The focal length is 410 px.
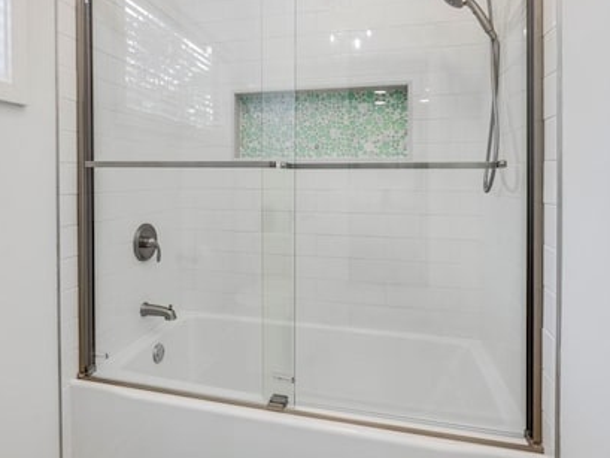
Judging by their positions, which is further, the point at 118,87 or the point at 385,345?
the point at 385,345

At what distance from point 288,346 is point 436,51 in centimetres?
142

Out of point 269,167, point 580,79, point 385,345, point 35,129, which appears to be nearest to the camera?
point 580,79

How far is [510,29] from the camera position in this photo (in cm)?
147

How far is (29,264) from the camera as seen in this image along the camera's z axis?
4.26 feet

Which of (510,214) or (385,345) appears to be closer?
(510,214)

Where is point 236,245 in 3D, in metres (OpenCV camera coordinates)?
(-0.31, 0.07, 1.78)

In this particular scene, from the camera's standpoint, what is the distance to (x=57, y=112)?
138 cm

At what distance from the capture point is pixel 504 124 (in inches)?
61.2

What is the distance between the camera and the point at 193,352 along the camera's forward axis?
1.72 m

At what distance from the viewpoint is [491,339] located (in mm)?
1621

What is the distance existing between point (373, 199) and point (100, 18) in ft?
4.55

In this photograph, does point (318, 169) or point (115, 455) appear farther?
point (318, 169)

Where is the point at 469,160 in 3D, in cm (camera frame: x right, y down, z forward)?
(68, -29, 173)

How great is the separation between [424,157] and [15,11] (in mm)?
1618

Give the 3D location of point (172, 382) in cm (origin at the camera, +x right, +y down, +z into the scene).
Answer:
(-50, 57, 153)

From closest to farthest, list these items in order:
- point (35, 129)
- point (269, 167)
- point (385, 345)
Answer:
point (35, 129) → point (269, 167) → point (385, 345)

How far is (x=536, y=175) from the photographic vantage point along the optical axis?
1.28m

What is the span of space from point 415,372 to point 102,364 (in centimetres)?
127

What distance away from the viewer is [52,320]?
141 centimetres

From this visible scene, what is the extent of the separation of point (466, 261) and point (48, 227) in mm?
1647

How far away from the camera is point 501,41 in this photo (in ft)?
5.09

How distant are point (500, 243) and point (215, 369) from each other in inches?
47.3
